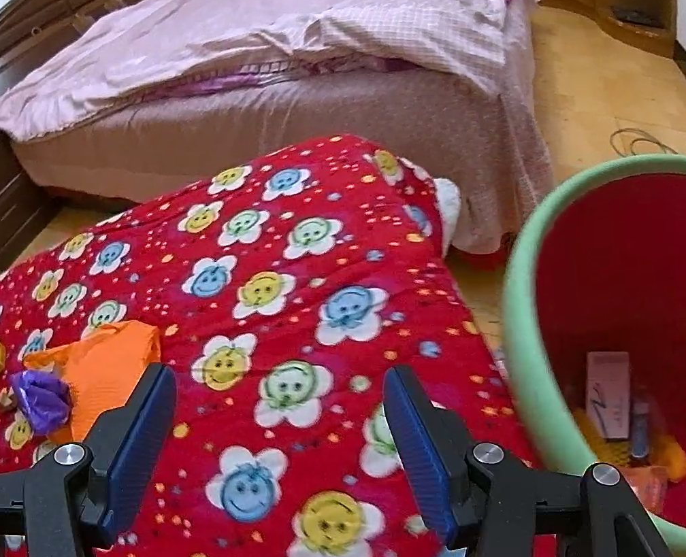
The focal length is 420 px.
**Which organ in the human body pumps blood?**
The heart

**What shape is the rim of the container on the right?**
The rim is rounded.

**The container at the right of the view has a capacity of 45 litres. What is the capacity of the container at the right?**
45 litres

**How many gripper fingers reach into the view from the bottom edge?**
Two

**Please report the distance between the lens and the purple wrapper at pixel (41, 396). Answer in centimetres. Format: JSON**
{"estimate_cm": 17.1}

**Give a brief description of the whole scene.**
A red blanket patterned with smiling flowers fills the middle of the view, with an orange cloth-like item and a crumpled purple item lying on it. A bed with pink covers stands behind it on a tan floor. At the right, a bin with a green rim and red inside holds a pale pink carton and other small things.

